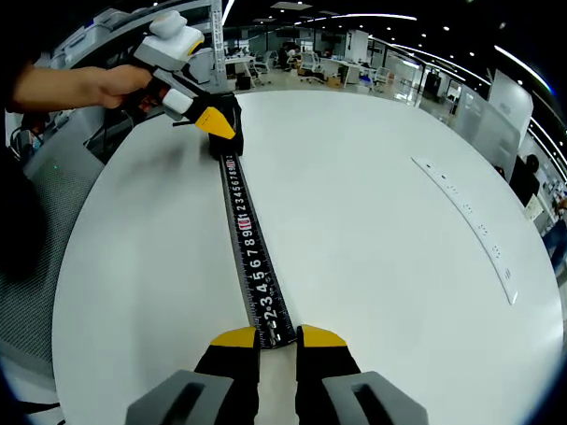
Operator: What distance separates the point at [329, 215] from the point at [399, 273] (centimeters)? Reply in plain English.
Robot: It comes to 8.6 centimeters.
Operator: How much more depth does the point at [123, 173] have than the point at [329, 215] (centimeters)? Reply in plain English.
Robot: The point at [123, 173] sits 7.4 centimeters further back.
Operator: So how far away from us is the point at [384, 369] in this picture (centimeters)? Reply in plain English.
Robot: That's 9.0 centimeters.
